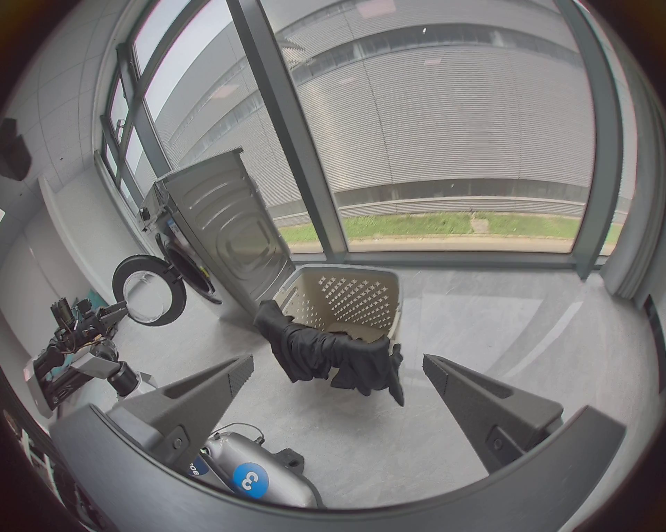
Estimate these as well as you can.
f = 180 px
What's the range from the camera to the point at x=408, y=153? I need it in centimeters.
65.2 centimetres
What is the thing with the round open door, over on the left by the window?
A washing machine
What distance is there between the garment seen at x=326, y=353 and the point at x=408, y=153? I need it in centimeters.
79.8 centimetres
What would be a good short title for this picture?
Robot laundry day by the window
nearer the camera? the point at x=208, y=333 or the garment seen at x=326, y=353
the garment seen at x=326, y=353
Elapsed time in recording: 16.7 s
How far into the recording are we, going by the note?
16.7 s
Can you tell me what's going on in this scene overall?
A gripper with two dark jaws looks down at a light-coloured laundry basket with black fabric draped over its edge. A front-loading machine stands open to the left, near another robotic arm. Tall windows behind look out on a grey building and a strip of grass.
